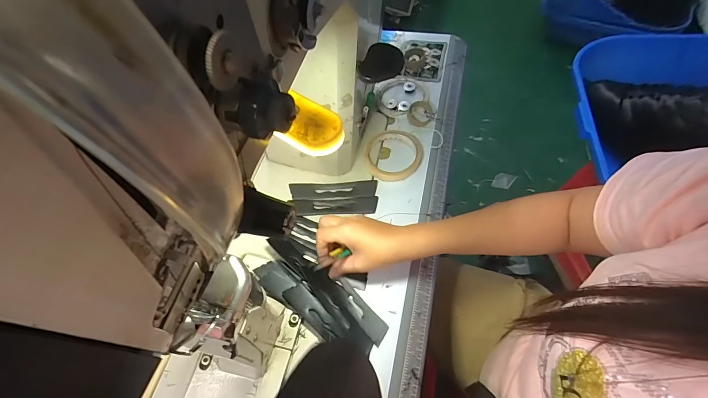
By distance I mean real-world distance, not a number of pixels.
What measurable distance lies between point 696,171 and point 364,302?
1.131 feet

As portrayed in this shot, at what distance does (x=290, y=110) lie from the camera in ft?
0.40

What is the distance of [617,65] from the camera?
0.74 metres

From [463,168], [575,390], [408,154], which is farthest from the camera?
[463,168]

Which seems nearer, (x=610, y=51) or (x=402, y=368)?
(x=402, y=368)

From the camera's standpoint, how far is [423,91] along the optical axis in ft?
2.00

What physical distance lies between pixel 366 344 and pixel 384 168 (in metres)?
0.26

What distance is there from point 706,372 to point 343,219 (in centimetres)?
33.0

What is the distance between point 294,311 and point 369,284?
0.10 meters

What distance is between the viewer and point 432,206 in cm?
51.1

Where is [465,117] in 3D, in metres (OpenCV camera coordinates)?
(0.686, -0.503, 2.102)

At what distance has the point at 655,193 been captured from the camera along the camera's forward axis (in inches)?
11.58

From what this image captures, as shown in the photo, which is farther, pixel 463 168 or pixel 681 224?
pixel 463 168

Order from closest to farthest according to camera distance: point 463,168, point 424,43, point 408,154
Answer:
point 408,154
point 424,43
point 463,168

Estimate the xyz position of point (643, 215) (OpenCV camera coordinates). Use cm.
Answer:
(25.3, 1.5, 30.0)

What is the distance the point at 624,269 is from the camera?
260 mm

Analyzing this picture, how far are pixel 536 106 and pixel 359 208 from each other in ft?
4.32

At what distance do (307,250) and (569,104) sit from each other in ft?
4.71

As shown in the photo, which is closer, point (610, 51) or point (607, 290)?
point (607, 290)

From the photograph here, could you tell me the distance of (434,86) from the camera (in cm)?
61.6

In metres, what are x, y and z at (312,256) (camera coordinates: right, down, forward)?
(-0.056, 0.079, 0.468)

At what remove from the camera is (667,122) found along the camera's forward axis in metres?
0.69

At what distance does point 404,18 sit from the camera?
1.83 m
